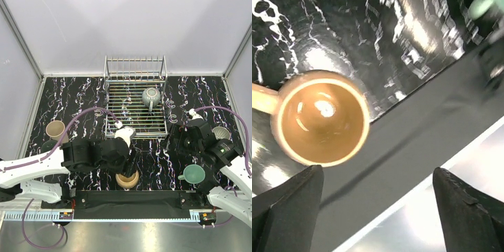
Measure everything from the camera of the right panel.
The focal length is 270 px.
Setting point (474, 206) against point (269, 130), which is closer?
point (474, 206)

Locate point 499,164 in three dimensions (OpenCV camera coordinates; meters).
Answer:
(0.202, 0.064, 0.437)

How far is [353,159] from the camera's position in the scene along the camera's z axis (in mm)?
360

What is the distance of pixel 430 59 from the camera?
0.37 m

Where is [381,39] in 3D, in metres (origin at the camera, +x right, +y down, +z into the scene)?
(0.004, -0.110, 0.348)

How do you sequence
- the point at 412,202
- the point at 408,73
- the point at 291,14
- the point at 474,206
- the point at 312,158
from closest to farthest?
the point at 474,206
the point at 312,158
the point at 291,14
the point at 408,73
the point at 412,202

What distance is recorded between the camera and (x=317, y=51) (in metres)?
0.33

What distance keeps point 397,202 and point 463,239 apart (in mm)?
302

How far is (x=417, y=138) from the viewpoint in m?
0.38

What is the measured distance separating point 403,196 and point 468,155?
4.77 inches

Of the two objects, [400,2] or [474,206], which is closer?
[474,206]

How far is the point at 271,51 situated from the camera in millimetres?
313

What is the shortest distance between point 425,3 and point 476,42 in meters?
0.10

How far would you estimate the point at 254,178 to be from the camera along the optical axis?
0.33 metres

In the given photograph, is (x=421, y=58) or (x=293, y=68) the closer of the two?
(x=293, y=68)

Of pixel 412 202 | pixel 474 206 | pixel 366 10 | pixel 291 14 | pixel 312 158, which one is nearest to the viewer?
pixel 474 206

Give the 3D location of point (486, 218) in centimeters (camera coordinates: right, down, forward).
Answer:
(3.3, 2.8, 7.9)

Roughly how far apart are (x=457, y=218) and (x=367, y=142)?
0.26m

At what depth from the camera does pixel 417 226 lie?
40.9 centimetres

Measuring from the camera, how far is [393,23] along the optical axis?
0.35 m

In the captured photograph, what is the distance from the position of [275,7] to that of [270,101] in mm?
127

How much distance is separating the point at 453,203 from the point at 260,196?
7.8 centimetres

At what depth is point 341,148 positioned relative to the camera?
0.924 ft
